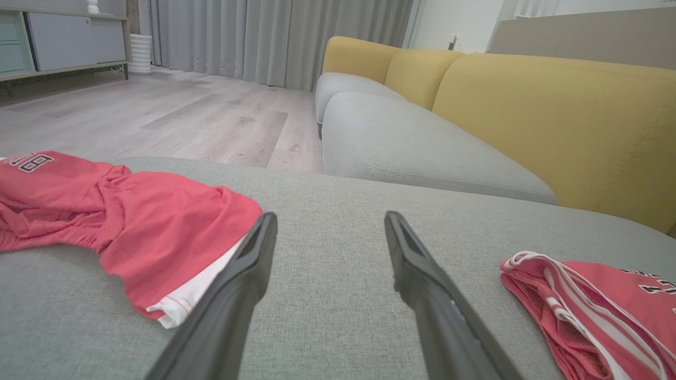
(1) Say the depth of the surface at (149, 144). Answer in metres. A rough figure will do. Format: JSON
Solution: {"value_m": 1.3}
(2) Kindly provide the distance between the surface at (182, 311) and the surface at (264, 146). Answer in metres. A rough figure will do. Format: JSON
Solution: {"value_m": 1.5}
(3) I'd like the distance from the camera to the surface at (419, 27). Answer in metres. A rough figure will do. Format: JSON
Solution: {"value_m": 2.9}
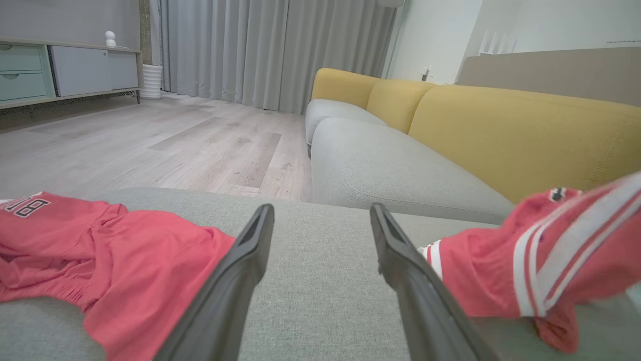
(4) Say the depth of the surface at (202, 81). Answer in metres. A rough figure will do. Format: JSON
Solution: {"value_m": 3.4}
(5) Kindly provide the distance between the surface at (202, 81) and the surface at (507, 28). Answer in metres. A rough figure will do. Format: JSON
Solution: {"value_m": 3.4}
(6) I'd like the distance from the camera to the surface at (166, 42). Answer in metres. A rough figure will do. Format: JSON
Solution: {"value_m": 3.1}
